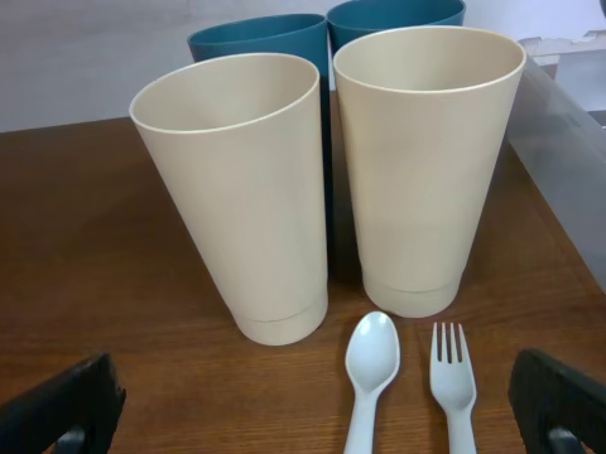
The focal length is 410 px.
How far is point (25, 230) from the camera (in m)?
0.416
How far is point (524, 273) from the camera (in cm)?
30.3
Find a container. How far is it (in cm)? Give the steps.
Position in the image: (226, 115)
Endpoints: (223, 56), (233, 317)
Size in pixels = sqrt((233 - 223)**2 + (317 - 56)**2) = 261 px
Actual size ~ 15.8 cm
Distance = focal length * actual size / size in pixels = 410 * 15.8 / 261 = 24.8 cm
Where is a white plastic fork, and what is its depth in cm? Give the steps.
Position in the image: (451, 372)
Endpoints: (431, 388), (475, 388)
Size in pixels = 475 - 431 = 44 px
Actual size ~ 2.5 cm
Distance = focal length * actual size / size in pixels = 410 * 2.5 / 44 = 23.3 cm
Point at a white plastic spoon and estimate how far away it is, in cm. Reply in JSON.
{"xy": [373, 351], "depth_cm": 25.7}
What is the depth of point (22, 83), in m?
0.579
